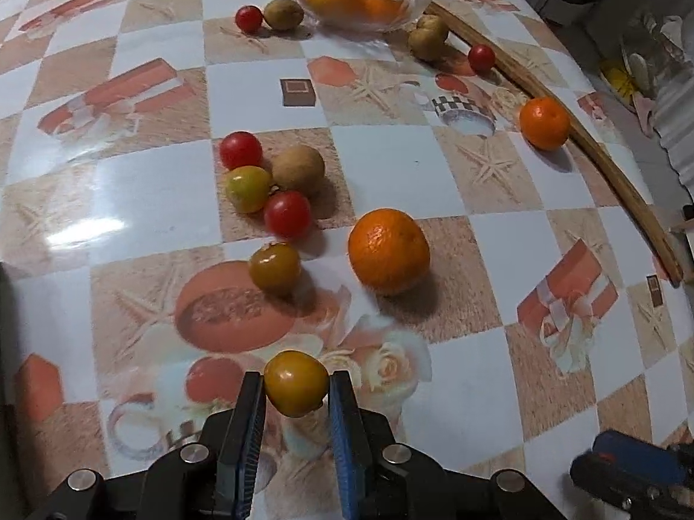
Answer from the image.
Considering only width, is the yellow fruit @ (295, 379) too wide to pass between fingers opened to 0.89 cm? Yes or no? Yes.
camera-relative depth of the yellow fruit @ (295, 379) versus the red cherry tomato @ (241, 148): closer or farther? closer
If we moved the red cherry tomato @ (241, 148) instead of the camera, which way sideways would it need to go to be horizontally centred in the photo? right
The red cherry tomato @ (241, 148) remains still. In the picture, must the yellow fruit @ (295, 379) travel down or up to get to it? up
